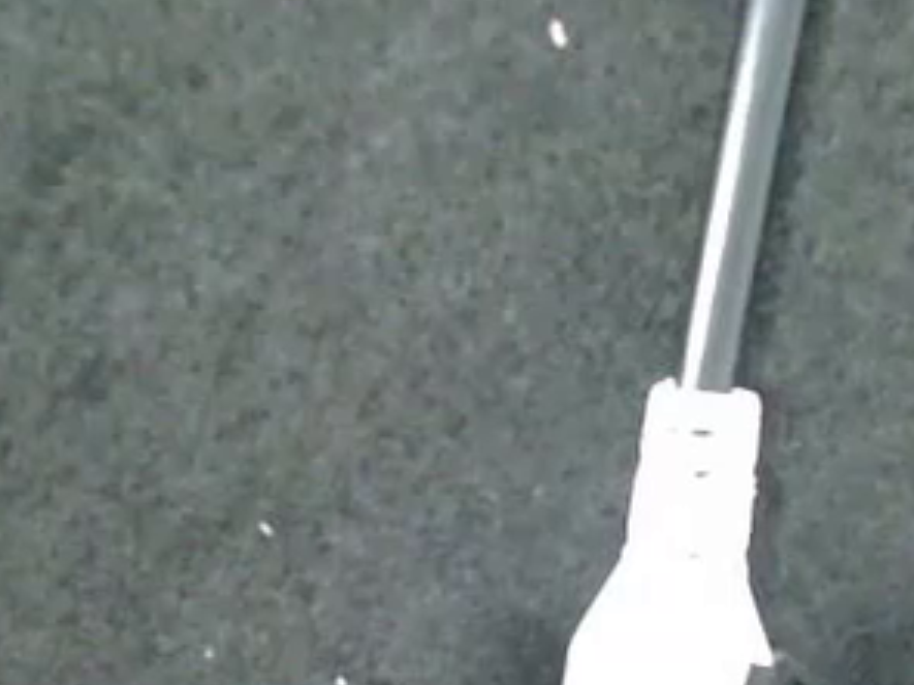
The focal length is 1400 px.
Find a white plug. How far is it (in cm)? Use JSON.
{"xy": [664, 652], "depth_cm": 12.1}
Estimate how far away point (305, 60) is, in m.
0.113
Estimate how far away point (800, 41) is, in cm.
11.3
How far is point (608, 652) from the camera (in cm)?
12.1
